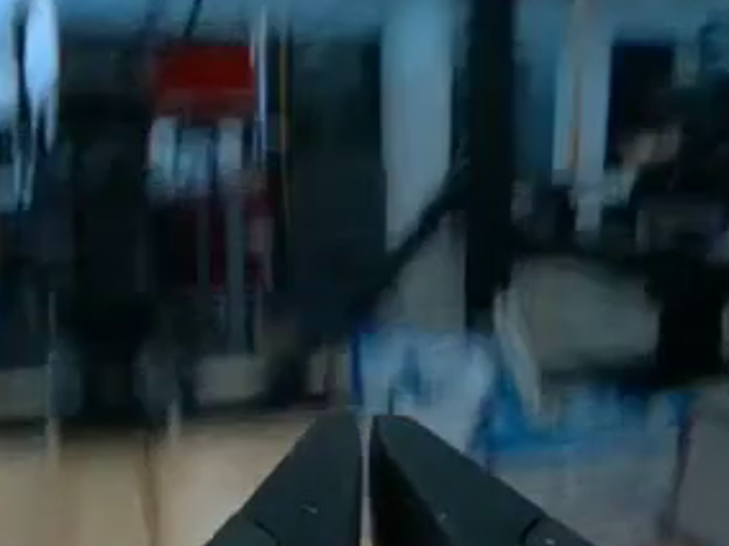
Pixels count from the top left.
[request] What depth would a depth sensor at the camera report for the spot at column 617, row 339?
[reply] 101.6 cm
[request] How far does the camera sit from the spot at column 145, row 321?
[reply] 77.3 cm
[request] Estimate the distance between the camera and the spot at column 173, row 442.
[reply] 75.6 cm
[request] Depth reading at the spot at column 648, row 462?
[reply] 56.2 cm
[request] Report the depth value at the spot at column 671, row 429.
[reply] 56.7 cm
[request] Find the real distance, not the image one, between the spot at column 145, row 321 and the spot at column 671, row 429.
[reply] 46.5 cm
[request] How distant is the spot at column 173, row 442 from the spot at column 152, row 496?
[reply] 12.1 cm
